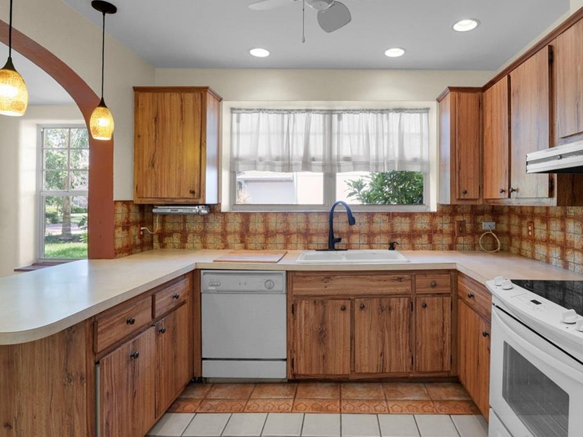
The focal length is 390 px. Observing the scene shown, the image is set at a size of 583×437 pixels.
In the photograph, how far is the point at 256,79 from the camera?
3.47 m

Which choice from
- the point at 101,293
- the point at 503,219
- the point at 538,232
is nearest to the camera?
the point at 101,293

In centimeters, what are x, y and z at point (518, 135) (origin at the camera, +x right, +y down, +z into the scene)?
(143, -53, 229)

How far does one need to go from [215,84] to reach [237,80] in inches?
8.0

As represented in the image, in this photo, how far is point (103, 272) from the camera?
2548 mm

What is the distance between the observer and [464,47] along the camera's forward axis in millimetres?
2801

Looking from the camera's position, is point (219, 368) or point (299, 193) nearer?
point (219, 368)

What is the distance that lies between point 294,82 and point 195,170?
116cm

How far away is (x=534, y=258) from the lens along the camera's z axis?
8.96ft

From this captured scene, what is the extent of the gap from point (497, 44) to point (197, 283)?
2.83 metres

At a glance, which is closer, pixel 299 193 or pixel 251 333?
pixel 251 333

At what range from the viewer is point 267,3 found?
5.81 feet

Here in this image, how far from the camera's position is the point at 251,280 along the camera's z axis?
9.46ft

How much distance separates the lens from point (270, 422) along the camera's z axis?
247cm

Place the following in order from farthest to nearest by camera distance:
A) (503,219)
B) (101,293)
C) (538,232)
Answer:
(503,219) → (538,232) → (101,293)

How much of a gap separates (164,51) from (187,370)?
2.42 m

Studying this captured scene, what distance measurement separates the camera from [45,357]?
1.77m

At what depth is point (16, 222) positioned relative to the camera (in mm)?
4887

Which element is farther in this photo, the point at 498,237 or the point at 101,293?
the point at 498,237

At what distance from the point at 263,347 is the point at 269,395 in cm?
32

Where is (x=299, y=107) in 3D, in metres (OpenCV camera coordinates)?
(0.10, -1.06, 3.63)

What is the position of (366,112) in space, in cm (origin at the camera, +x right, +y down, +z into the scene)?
(71, -100, 355)

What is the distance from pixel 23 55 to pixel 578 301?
125 inches
